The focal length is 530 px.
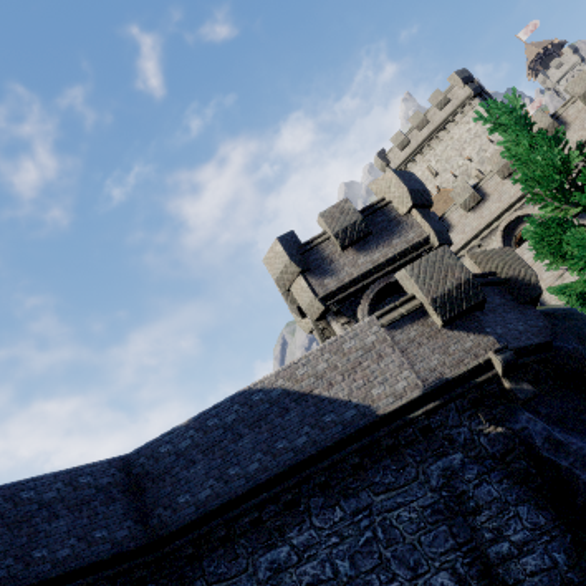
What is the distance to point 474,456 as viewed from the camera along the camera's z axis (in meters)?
13.8

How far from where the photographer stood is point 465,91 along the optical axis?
172 feet

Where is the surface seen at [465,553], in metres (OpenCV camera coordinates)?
(3.95, 6.10, 12.92)

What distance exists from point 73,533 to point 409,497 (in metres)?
8.56

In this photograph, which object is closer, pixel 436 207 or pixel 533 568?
pixel 533 568

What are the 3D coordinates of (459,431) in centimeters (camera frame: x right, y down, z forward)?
(414, 354, 1412)

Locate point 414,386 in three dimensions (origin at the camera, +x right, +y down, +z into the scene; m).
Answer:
(3.08, 2.46, 14.30)

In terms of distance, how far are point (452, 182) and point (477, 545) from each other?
44.2 m

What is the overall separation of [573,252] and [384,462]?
22.3 feet

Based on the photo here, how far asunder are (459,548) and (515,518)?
1536 millimetres

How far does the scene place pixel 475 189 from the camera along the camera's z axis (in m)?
38.1

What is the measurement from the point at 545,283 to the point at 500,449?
2010 centimetres

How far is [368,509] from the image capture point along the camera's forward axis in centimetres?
1370

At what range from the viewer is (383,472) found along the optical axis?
14.0 meters

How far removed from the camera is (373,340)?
15051 millimetres

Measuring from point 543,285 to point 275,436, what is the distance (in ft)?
73.9

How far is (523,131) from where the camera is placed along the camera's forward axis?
38.1 feet

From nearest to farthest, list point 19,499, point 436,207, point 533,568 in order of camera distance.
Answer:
point 533,568
point 19,499
point 436,207

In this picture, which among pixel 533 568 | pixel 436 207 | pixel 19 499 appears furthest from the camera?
pixel 436 207

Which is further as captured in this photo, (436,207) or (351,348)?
(436,207)

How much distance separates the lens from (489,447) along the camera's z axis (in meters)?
13.8

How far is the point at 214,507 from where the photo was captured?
13.9 meters
